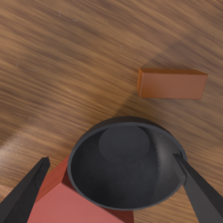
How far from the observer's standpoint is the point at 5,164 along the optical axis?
20.5 centimetres

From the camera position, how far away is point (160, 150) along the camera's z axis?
17.3cm

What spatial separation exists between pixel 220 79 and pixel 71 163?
16.4 centimetres

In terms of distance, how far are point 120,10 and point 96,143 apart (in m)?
0.13

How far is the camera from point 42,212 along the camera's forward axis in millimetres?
174

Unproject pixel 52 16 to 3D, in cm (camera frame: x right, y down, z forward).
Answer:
(-5.0, -8.0, 13.1)

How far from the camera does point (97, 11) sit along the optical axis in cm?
12.9

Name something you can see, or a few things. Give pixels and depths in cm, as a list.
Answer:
- bowl (125,164): 19.5 cm
- block (171,83): 13.4 cm
- box (70,203): 16.7 cm

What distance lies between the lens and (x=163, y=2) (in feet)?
0.41

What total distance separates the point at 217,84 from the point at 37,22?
17.7 cm

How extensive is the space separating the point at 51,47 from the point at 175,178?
0.17 m

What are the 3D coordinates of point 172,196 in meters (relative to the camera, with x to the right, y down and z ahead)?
(0.088, 0.124, 0.228)

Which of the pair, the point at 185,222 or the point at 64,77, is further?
the point at 185,222

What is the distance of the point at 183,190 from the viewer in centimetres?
22.1

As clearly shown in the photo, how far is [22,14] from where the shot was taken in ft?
0.43

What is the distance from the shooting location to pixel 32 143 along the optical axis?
7.45 inches
